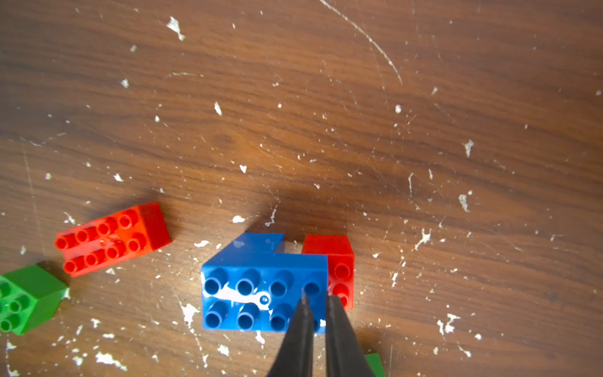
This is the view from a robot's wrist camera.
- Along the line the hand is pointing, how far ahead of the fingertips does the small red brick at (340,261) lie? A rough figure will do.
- Roughly 3 cm.
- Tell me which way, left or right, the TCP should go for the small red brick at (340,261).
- Right.
